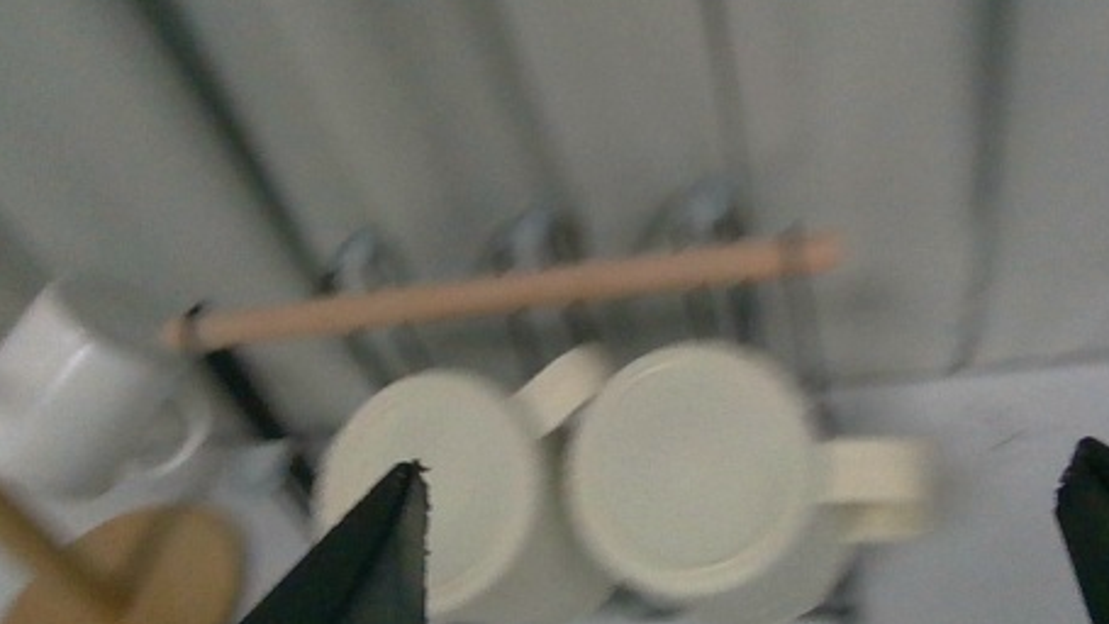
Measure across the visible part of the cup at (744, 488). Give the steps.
True size ~ 7.4 cm
Opposite edges: (681, 607), (798, 390)
Size in pixels = sqrt((798 - 681)**2 + (607 - 390)**2) = 247 px
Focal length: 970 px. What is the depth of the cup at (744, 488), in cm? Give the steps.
Distance = focal length * true size / size in pixels = 970 * 7.4 / 247 = 29.1 cm
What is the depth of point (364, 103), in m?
0.363
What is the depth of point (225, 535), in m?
0.509
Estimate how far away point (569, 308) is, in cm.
37.6
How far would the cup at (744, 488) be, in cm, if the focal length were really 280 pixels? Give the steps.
Distance = focal length * true size / size in pixels = 280 * 7.4 / 247 = 8.4 cm
